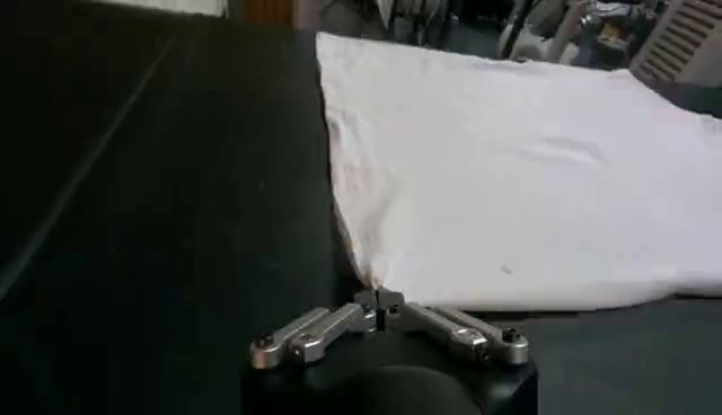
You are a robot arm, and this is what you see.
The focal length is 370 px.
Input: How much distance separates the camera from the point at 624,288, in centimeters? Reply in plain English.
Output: The estimated depth of the point at 624,288 from the camera is 28.3 cm.
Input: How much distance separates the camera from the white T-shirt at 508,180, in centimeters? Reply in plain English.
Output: The estimated depth of the white T-shirt at 508,180 from the camera is 37.1 cm.
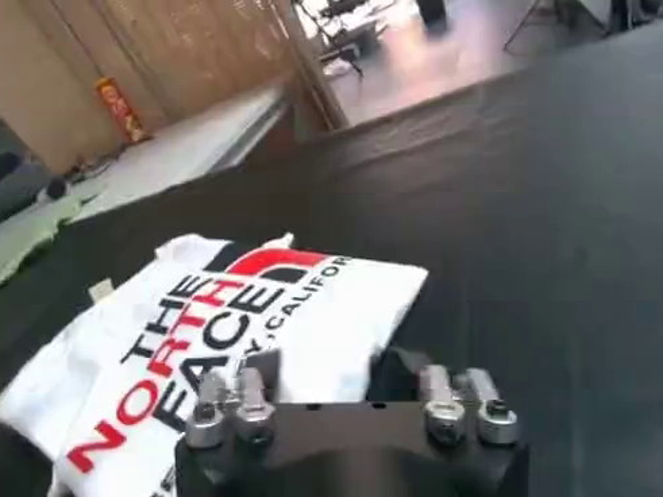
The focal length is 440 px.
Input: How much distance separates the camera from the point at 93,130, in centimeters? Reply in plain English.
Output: The estimated depth of the point at 93,130 from the camera is 161.6 cm.
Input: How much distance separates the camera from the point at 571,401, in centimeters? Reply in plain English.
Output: The estimated depth of the point at 571,401 from the camera is 18.3 cm.
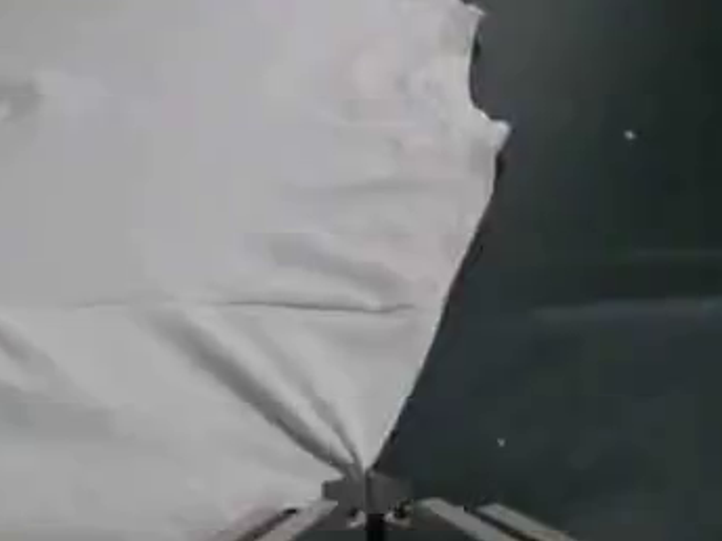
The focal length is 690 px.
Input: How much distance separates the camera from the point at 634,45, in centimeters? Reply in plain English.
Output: The estimated depth of the point at 634,45 from the camera is 48.7 cm.
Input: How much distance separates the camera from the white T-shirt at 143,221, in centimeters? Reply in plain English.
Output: The estimated depth of the white T-shirt at 143,221 from the camera is 34.2 cm.
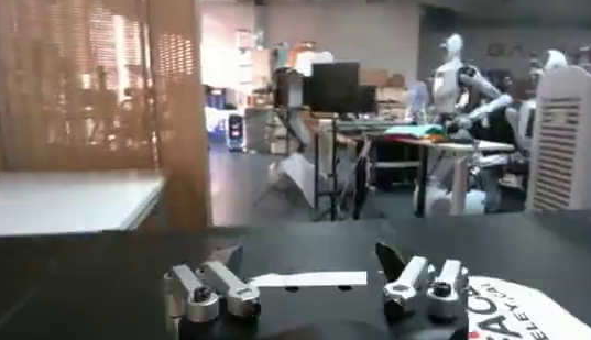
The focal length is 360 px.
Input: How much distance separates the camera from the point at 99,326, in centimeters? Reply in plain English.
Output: The estimated depth of the point at 99,326 from the camera is 38.9 cm.
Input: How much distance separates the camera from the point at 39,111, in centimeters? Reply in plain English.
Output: The estimated depth of the point at 39,111 from the camera is 124.3 cm.
